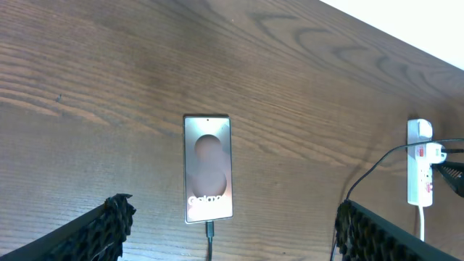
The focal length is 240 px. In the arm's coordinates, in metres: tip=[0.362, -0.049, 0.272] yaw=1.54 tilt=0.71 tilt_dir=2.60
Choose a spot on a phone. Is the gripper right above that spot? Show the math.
Phone: at (206, 127)
Going straight down, the gripper lands at: (158, 178)
Error right in the image: about 0.069 m
Error up in the image: about 0.079 m
Image right, in the arm's axes = (cos(yaw), sin(yaw)) = (cos(1.54), sin(1.54)) = (0.031, 1.000)
Image up, in the arm's axes = (-sin(yaw), cos(yaw)) = (-1.000, 0.031)
Move = error right * image right + error up * image up = 0.069 * (0.031, 1.000) + 0.079 * (-1.000, 0.031) = (-0.077, 0.071) m
Goal = tip + move = (0.362, -0.049) + (-0.077, 0.071) = (0.285, 0.022) m
Distance to move = sqrt((-0.077)^2 + 0.071^2) = 0.105 m
Lined up (within 0.02 m)? 0.105 >= 0.02, so no
